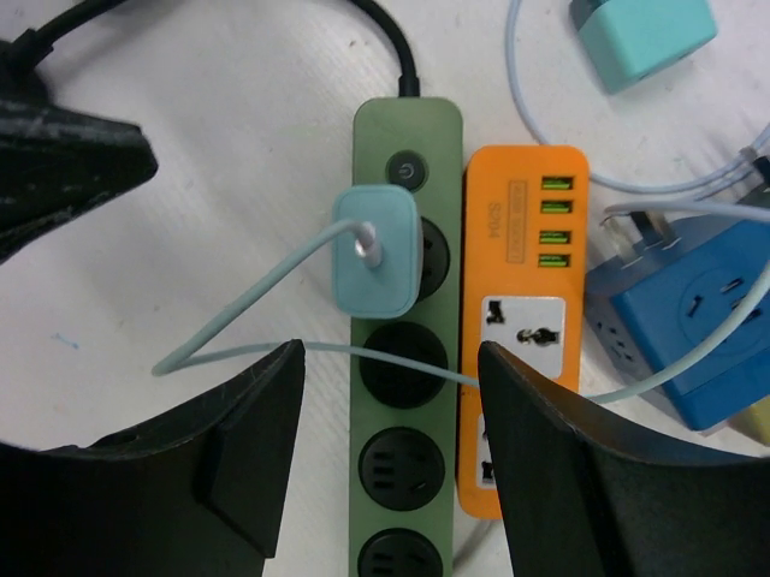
Poking the blue plug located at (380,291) so it drifts away from the orange power strip located at (525,191): right or left side, as the camera sees it?

right

Would the blue plug have to shift right in the image to move horizontally toward the orange power strip located at (525,191)?

yes

Pushing a blind up over this picture from the bottom, which disappears first: the blue plug or the orange power strip located at (525,191)?

the blue plug

